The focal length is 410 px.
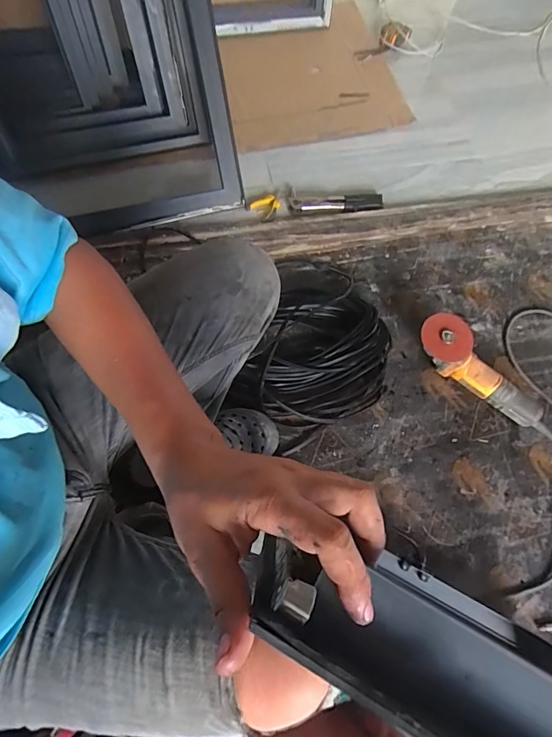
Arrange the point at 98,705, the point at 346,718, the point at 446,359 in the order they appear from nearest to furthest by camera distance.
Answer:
the point at 346,718
the point at 98,705
the point at 446,359

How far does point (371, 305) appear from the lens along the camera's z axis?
89.4 cm

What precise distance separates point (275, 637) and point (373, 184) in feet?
3.711

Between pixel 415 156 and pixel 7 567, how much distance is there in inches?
49.69

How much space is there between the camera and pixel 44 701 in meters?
0.346

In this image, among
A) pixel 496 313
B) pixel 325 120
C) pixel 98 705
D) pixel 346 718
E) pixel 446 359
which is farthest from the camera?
pixel 325 120

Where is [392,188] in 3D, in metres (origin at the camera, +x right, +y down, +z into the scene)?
(0.313, -0.485, 1.094)

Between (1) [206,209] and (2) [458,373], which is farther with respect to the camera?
(1) [206,209]

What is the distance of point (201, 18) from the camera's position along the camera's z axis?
885mm

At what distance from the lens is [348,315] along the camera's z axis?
903mm

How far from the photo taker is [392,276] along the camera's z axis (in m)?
0.967

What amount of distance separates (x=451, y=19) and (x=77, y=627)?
6.249ft

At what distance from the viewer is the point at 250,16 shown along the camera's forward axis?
1307 mm

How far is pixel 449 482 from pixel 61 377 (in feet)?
2.323

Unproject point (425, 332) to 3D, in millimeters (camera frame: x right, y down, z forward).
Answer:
(302, -72, 817)

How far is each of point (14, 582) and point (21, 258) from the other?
0.812 feet

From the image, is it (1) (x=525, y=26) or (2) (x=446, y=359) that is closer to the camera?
(2) (x=446, y=359)

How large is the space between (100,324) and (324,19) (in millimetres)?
1571

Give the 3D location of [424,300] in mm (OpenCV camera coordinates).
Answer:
(347, -158, 947)

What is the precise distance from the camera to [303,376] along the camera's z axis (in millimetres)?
839

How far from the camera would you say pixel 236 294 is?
0.455 meters

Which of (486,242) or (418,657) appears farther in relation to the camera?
(486,242)

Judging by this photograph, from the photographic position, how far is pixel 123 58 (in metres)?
1.126
